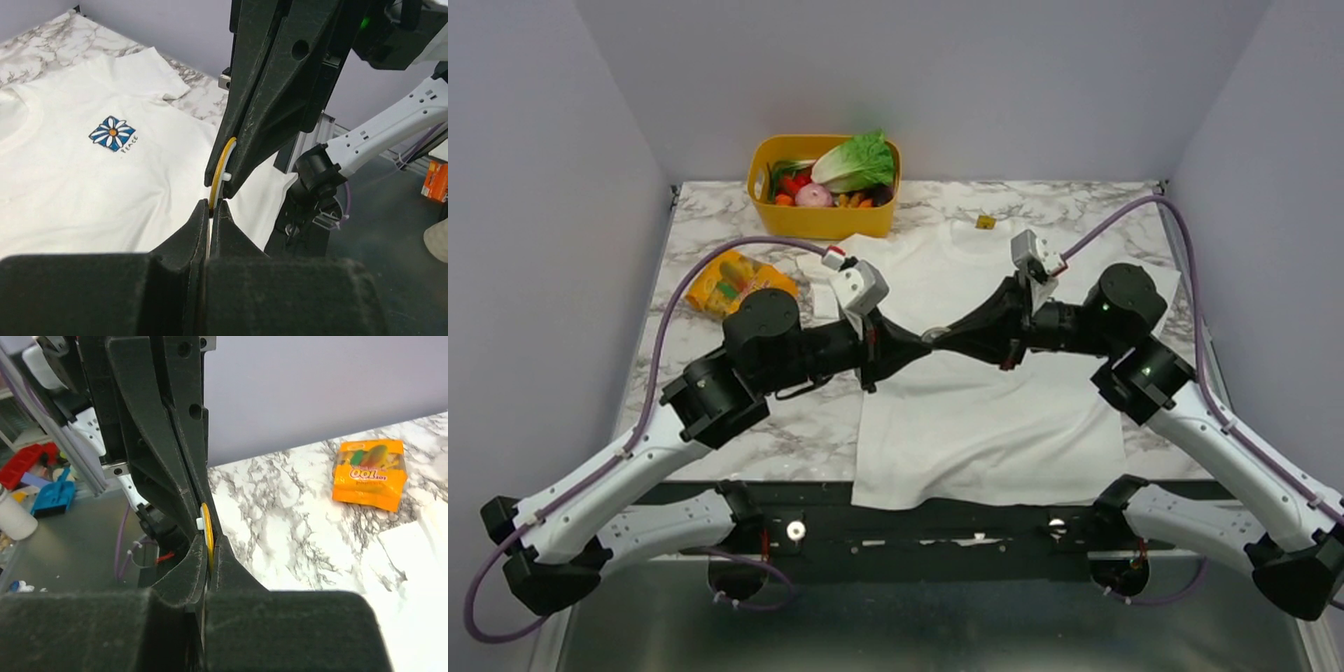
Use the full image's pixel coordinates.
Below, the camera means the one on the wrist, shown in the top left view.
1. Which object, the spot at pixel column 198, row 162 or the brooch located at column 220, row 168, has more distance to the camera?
the spot at pixel column 198, row 162
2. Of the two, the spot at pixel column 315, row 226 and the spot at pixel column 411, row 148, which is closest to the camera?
the spot at pixel column 315, row 226
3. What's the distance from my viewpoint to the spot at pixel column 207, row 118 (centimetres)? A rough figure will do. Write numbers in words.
sixty-seven centimetres
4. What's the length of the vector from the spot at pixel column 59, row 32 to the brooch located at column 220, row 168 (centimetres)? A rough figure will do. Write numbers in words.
eighty-two centimetres
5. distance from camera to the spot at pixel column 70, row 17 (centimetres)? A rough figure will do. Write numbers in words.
seventy-six centimetres
